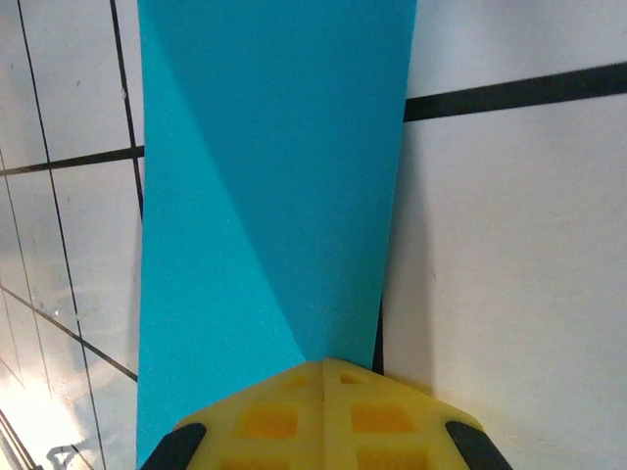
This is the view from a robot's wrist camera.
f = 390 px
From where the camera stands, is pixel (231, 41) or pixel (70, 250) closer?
Pixel (231, 41).
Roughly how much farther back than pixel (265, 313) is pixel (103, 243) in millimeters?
Approximately 71 mm.
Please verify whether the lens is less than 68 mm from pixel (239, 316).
No.
